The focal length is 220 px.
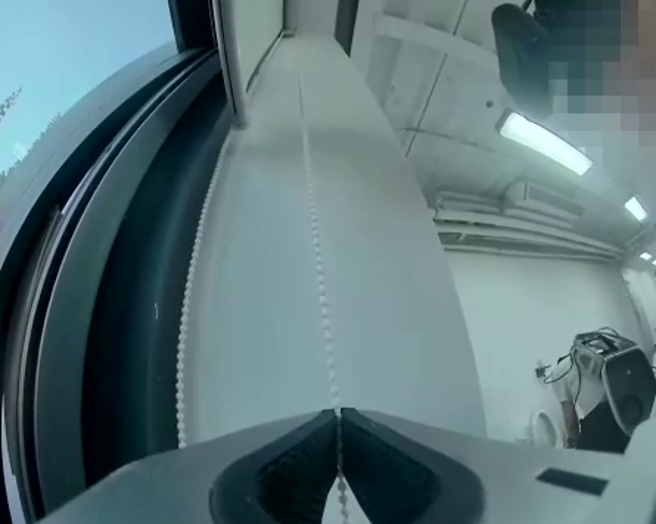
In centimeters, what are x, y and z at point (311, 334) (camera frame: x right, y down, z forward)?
(-1.2, 5.1, 14.9)

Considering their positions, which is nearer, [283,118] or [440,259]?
[440,259]

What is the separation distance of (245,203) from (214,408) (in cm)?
17.8

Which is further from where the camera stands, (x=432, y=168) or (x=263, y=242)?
(x=432, y=168)

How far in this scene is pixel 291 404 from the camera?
124mm

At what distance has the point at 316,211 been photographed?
209 millimetres

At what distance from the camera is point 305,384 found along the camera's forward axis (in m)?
0.13

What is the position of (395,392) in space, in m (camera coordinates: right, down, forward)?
(0.047, 0.088, 0.131)

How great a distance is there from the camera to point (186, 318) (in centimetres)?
14.7

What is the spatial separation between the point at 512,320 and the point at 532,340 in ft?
1.12

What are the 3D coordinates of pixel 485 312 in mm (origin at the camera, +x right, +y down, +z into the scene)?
(1542, 443, 1850)

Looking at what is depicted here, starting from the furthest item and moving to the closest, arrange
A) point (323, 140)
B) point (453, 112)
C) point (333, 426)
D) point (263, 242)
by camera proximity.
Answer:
1. point (453, 112)
2. point (323, 140)
3. point (263, 242)
4. point (333, 426)

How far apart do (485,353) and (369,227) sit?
7.130ft

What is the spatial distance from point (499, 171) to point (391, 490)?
8.118 feet

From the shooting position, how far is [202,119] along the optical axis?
222 millimetres

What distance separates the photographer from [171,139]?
189 mm

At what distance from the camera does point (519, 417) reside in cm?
131.4

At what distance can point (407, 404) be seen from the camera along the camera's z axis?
12.7 centimetres

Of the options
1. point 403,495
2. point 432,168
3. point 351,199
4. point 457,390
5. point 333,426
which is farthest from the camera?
point 432,168

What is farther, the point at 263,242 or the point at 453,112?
the point at 453,112

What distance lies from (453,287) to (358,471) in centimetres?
15.9

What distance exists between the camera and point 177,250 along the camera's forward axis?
0.15 metres

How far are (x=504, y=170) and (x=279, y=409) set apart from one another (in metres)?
2.50
